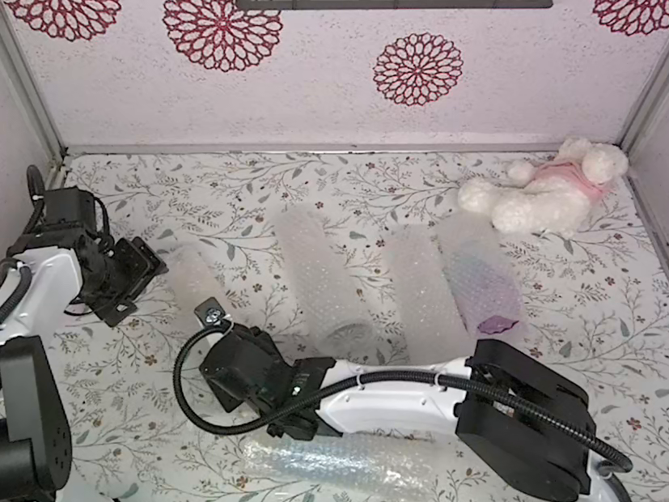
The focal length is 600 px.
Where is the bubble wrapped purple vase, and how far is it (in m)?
(484, 282), 0.930 m
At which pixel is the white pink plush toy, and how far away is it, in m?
(544, 199), 1.010 m
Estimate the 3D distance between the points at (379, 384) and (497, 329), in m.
0.409
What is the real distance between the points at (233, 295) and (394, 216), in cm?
33.5
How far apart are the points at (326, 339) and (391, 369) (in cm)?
30.9
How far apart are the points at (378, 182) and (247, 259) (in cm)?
30.6
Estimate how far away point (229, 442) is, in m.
0.860
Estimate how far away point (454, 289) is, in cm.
97.0
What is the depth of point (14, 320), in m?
0.516
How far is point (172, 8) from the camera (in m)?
1.035
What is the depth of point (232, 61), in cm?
112.2
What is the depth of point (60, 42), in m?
1.083
